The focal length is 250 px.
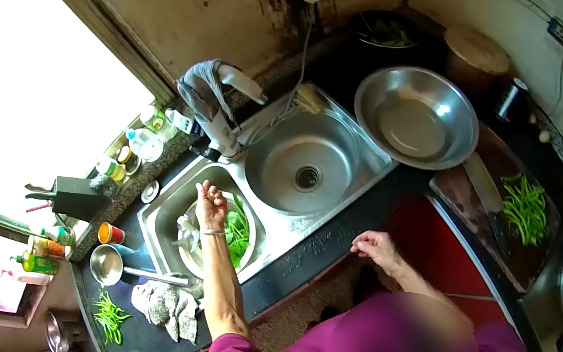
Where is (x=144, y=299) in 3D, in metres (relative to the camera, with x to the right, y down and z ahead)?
(-0.410, 0.345, 0.576)

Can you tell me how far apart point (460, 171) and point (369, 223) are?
0.285m

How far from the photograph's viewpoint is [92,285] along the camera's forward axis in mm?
725

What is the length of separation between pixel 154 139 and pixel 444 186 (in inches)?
33.57

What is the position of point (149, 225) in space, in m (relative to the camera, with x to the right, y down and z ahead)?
(-0.455, 0.156, 0.747)

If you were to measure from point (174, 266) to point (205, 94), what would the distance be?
54.7 centimetres

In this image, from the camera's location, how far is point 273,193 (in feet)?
2.776

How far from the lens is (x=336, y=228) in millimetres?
582

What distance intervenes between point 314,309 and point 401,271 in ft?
3.187

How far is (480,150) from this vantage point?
0.513m

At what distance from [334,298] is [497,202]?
1027 mm

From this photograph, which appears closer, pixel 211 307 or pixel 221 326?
pixel 221 326

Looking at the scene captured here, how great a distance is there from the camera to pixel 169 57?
55.2 centimetres

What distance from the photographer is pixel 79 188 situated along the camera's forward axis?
624mm

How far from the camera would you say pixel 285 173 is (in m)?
0.868

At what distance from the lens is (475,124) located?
498 millimetres

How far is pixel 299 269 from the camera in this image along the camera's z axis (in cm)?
56.2

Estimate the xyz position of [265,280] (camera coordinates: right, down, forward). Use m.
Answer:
(-0.042, 0.259, 0.573)

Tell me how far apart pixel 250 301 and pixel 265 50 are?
0.719 metres
